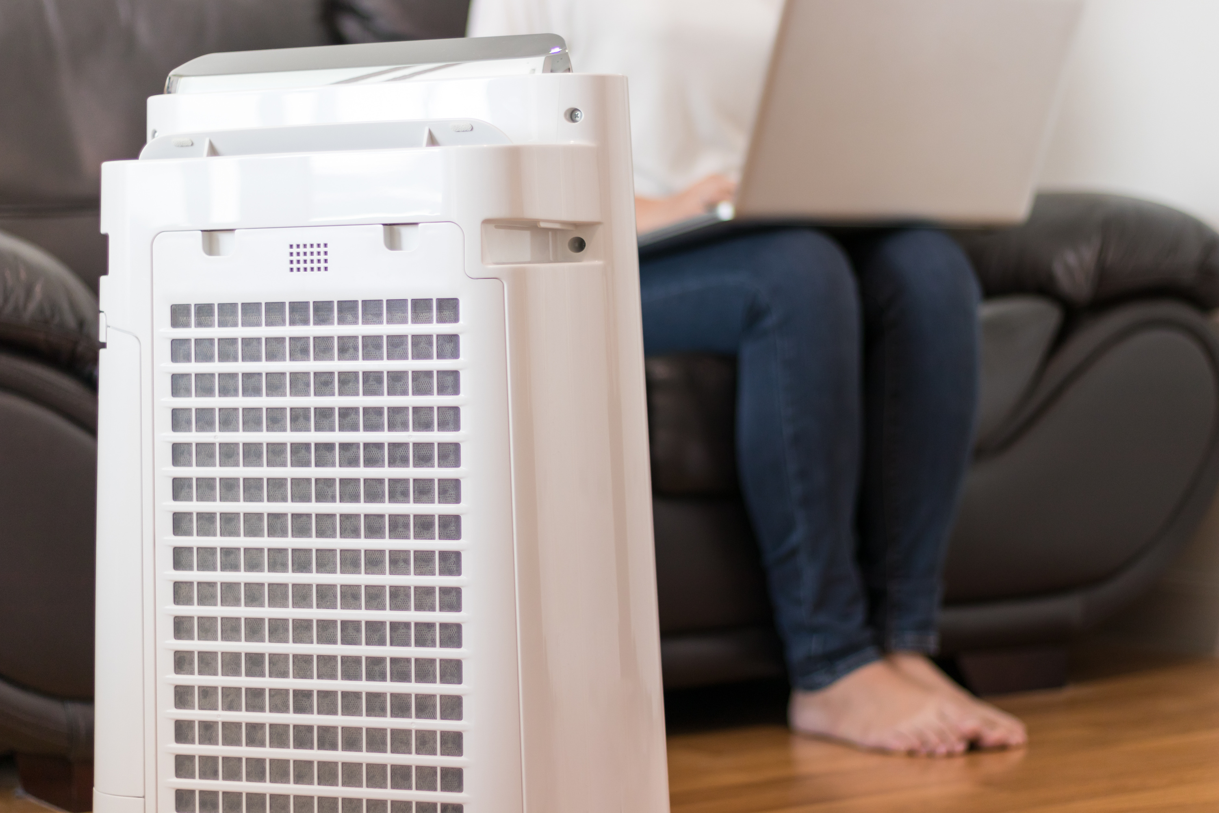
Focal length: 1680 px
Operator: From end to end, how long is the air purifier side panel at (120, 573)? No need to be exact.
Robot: I'd say 0.33 m.
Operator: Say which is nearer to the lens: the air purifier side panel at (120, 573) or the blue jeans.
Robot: That would be the air purifier side panel.
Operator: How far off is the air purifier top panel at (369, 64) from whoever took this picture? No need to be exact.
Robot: Maybe 1.20 m.
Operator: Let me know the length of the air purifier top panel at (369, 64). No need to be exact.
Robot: Probably 0.28 m.
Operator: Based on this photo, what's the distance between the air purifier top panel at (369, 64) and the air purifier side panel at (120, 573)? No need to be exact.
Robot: I'd say 0.40 m.
